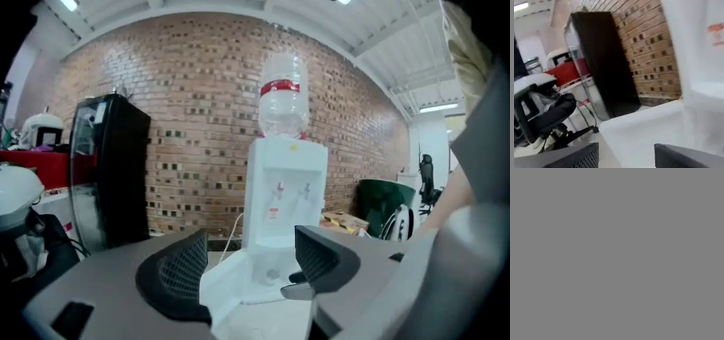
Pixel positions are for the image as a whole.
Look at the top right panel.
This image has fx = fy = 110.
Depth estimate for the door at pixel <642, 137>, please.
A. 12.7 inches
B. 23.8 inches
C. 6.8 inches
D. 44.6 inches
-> A
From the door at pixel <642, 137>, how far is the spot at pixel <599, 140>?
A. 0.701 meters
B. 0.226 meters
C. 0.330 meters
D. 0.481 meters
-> A
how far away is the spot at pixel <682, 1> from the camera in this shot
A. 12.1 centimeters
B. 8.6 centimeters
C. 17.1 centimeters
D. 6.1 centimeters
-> C
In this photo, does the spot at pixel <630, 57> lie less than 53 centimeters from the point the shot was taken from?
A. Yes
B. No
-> B
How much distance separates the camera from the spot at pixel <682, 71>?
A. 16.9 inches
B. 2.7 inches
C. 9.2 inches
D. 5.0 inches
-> C
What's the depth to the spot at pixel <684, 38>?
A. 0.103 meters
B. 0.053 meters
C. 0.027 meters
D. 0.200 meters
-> D
